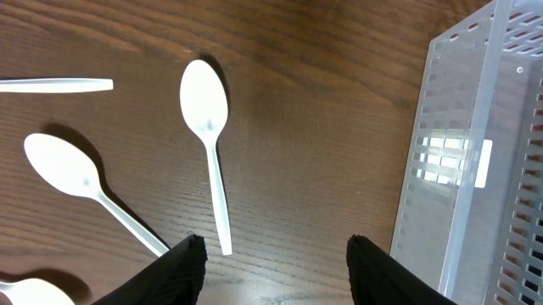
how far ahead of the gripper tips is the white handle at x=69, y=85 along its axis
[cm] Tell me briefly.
Approximately 15.5 centimetres.

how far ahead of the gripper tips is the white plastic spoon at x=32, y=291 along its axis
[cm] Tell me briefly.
Approximately 8.8 centimetres.

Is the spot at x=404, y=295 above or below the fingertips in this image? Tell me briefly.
The spot at x=404, y=295 appears below the fingertips in the image.

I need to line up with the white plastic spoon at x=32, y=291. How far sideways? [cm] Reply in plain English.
Roughly 20.8 centimetres to the left for the white plastic spoon at x=32, y=291.

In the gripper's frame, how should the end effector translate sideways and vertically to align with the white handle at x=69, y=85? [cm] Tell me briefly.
Shift 16.9 centimetres to the left and 2.4 centimetres up.

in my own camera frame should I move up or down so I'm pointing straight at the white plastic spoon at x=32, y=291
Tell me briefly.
The answer is down.

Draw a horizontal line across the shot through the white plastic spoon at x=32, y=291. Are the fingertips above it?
Yes.

